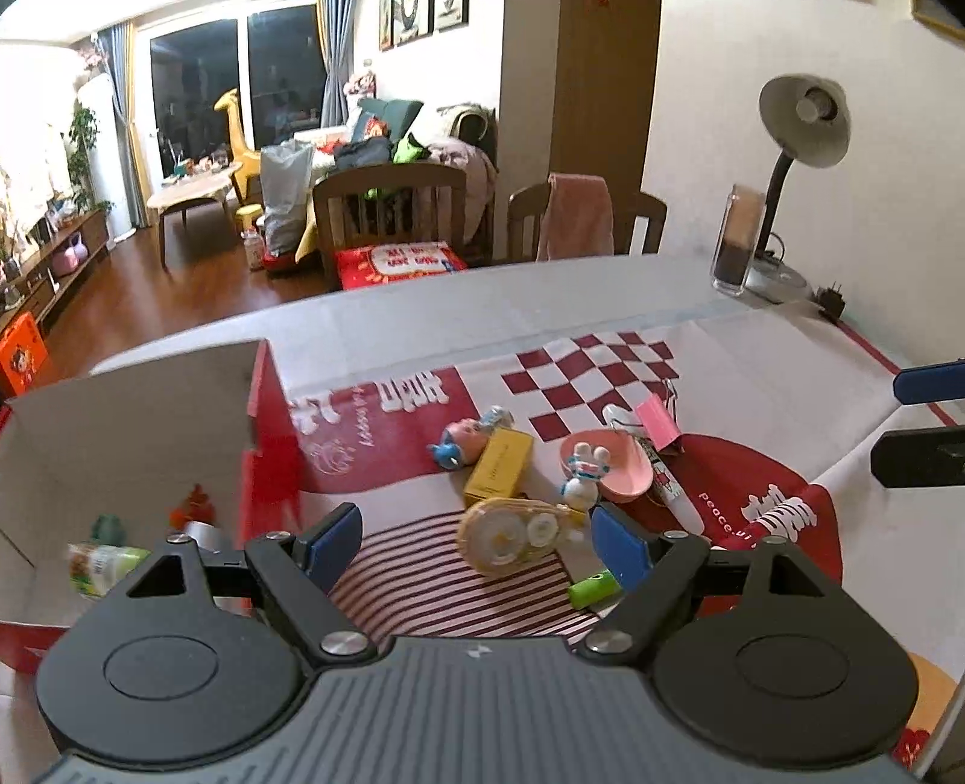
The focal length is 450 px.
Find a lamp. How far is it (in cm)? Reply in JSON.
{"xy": [806, 115], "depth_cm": 39.5}
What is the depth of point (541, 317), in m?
0.53
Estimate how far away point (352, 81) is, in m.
3.49
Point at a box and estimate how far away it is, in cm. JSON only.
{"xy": [500, 467], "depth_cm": 31.0}
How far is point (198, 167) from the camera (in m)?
2.91
